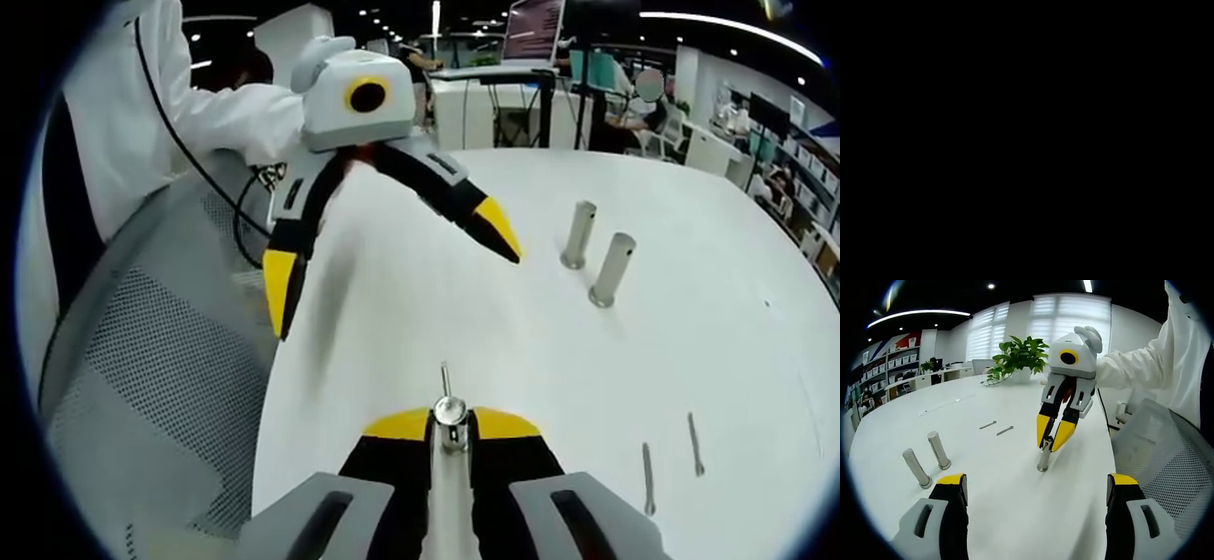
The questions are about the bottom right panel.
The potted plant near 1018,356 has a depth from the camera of 71.3 centimetres.
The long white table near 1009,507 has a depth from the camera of 13.0 centimetres.
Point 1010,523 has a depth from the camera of 11.0 centimetres.
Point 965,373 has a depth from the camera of 255.8 centimetres.
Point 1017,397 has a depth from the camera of 54.4 centimetres.
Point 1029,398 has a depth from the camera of 53.8 centimetres.
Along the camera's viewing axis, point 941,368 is 247.4 centimetres out.
